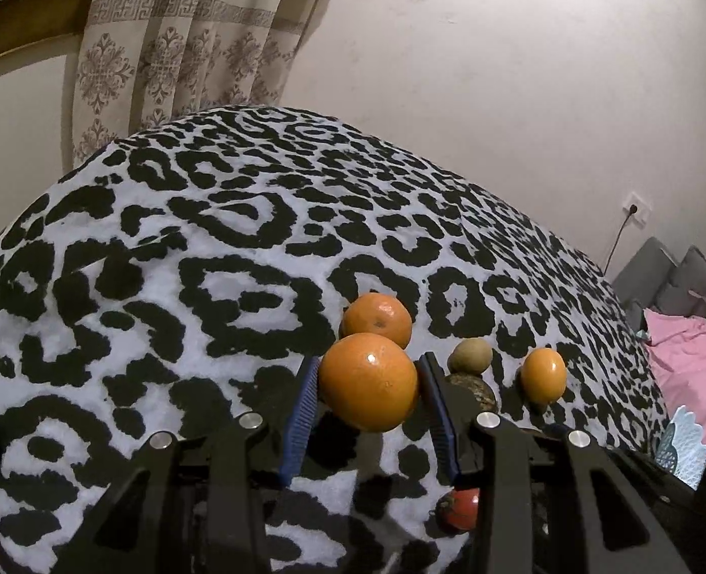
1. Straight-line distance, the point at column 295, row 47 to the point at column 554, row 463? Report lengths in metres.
1.272
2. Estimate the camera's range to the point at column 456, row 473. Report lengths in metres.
0.063
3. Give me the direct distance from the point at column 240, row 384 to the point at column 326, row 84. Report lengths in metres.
1.164
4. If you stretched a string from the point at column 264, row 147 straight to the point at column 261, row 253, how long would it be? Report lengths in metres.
0.166
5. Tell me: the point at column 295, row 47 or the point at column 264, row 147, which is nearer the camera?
point at column 264, row 147
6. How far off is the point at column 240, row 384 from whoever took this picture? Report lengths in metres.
0.142
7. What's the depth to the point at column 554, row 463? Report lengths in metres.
0.060
